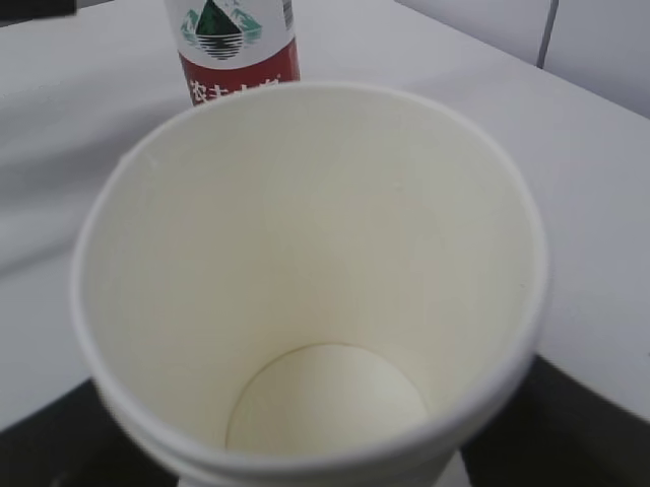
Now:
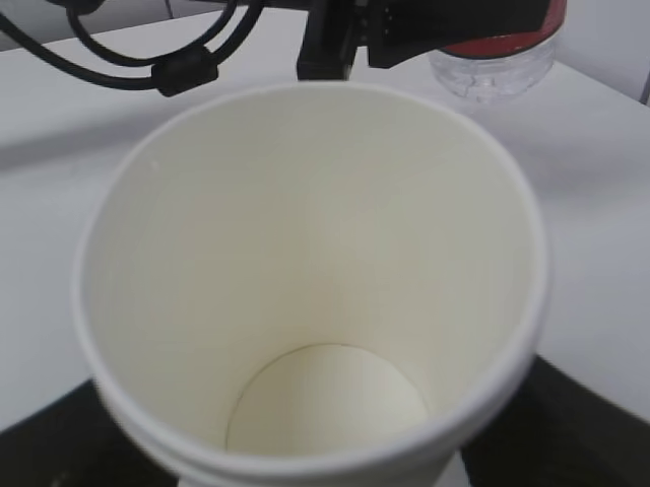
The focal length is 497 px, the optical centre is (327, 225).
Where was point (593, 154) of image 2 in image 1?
[494, 120]
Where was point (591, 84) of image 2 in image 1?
[491, 53]
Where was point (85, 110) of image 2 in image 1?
out of view
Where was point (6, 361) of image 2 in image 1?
out of view
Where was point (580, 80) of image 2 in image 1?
[481, 49]
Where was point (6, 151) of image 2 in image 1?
out of view
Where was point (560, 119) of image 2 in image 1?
[463, 88]
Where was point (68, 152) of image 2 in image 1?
out of view
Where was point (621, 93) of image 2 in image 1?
[518, 59]
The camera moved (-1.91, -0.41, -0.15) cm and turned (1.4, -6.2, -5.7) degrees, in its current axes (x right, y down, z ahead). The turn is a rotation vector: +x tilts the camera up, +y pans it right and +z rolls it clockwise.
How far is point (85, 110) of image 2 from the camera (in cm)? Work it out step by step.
Same point in image 1: out of view, so can't triangulate
Estimated depth ≈ 47.7 cm
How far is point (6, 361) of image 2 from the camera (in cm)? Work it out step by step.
Same point in image 1: out of view, so can't triangulate
Estimated depth ≈ 25.1 cm
